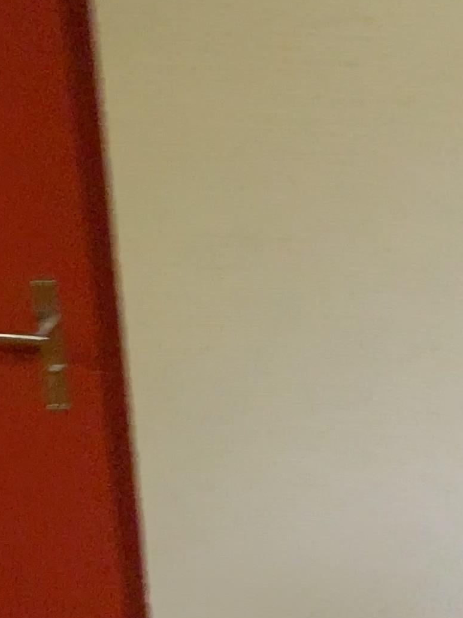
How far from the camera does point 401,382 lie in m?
1.39

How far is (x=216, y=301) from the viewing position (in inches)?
54.7

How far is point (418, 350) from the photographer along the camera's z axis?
1.38 m

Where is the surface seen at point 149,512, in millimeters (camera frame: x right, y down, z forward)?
(-134, 334, 1556)

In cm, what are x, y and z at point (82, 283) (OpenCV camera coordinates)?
(-23, -4, 144)

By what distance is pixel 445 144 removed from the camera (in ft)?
4.17

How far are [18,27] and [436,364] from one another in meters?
0.76

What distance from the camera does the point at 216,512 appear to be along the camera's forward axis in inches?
59.6

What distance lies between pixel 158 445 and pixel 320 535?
0.94 feet

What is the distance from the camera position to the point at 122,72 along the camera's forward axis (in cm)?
130

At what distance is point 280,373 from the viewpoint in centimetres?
141

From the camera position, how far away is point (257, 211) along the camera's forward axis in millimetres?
1331

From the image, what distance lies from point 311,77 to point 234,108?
109mm

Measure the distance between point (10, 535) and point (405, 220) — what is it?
852mm

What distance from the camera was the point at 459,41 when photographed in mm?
1223

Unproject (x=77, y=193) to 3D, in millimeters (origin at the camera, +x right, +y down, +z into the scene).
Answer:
(-226, -169, 1389)
